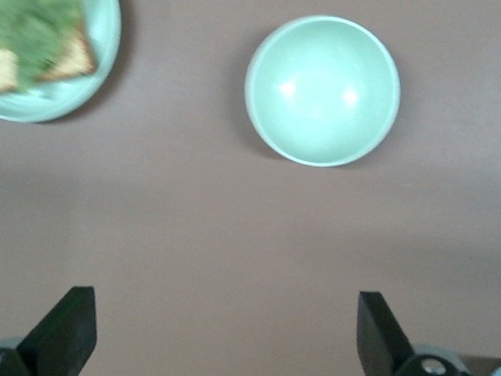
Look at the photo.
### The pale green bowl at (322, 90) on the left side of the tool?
no

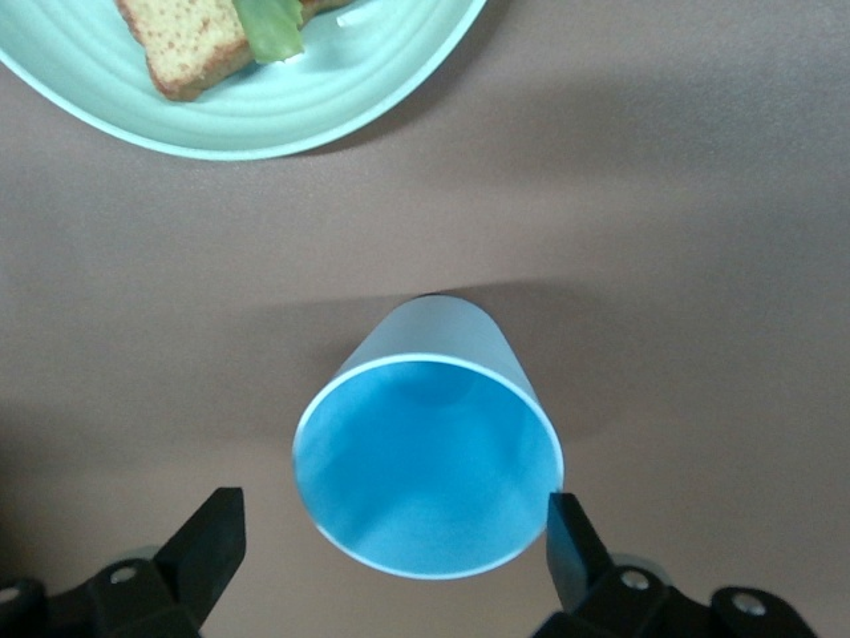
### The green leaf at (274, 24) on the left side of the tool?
yes

